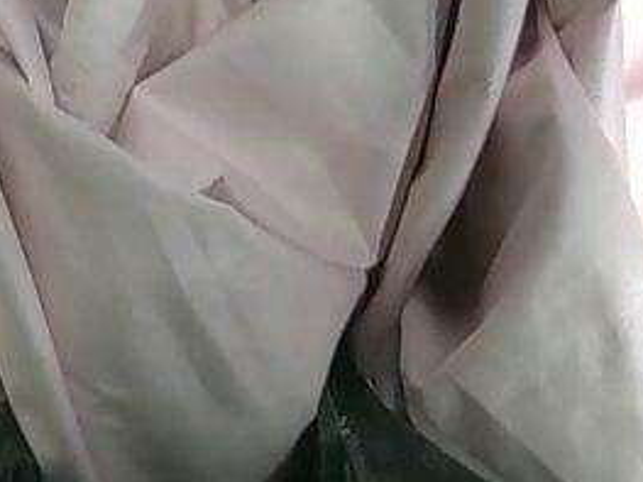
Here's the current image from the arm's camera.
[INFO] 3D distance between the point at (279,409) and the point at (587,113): 4.6 centimeters
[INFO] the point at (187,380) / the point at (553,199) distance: 4.3 centimeters
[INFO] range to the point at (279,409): 10.6 centimeters
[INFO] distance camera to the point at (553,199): 10.2 centimeters
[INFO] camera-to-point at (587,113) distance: 10.5 centimeters
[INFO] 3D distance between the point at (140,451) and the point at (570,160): 5.5 centimeters
